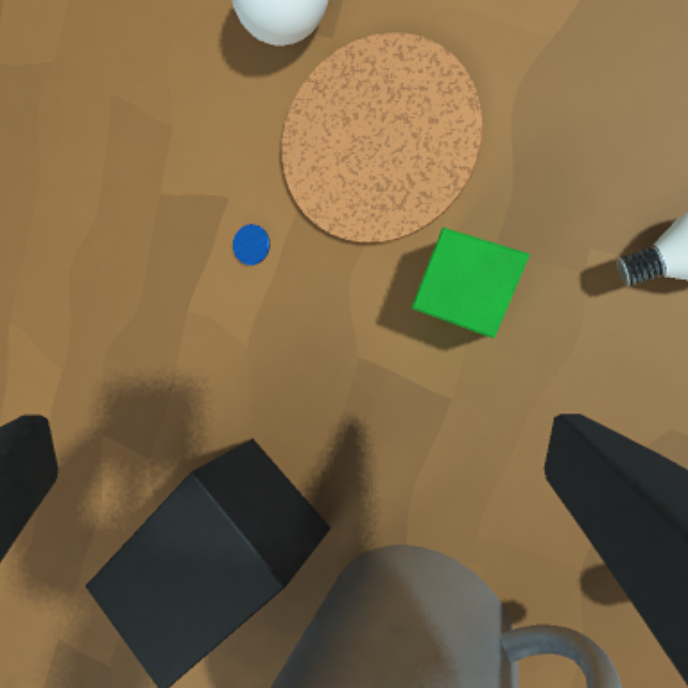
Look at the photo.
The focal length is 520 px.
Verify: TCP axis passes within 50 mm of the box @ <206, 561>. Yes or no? no
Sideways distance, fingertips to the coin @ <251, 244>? left by 24 mm
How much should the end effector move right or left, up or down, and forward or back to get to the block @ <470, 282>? right by 63 mm / up by 13 mm / forward by 91 mm
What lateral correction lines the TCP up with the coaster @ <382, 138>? right by 36 mm
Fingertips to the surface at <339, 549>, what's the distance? approx. 164 mm
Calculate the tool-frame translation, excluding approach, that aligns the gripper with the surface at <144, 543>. left by 67 mm / down by 102 mm
